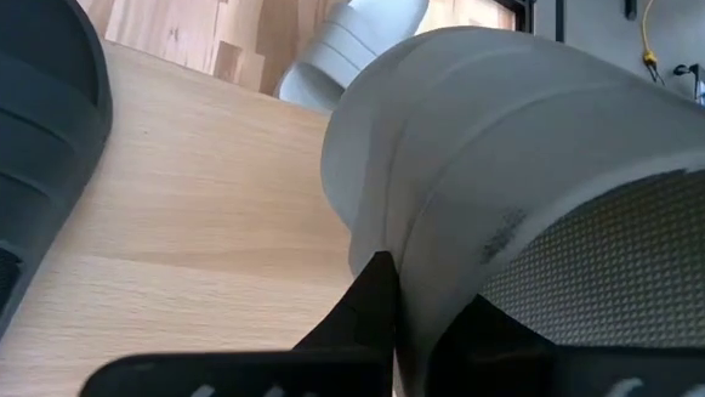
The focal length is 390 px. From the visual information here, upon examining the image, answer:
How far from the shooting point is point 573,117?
7.3 cm

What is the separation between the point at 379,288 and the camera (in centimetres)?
8.1

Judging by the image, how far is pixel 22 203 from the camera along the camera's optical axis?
0.447 feet

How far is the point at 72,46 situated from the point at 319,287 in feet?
0.54

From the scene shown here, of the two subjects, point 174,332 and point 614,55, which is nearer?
point 174,332

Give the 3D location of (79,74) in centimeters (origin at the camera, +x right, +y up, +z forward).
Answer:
(-11.3, 5.1, 16.6)

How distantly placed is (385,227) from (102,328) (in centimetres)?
15.3

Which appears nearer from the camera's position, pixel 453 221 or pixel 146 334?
pixel 453 221

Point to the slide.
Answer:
[415, 268]

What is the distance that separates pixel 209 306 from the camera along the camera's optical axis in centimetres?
20.4

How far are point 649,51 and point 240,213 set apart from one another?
4154 millimetres

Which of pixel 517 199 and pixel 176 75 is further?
pixel 176 75

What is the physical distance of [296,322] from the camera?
22.5cm

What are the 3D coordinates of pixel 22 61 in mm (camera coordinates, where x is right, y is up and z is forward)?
(-118, 49, 144)

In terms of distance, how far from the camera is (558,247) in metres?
0.13

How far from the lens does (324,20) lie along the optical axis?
420 mm

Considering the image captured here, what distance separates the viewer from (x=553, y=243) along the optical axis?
129mm

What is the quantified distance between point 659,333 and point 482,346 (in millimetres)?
90
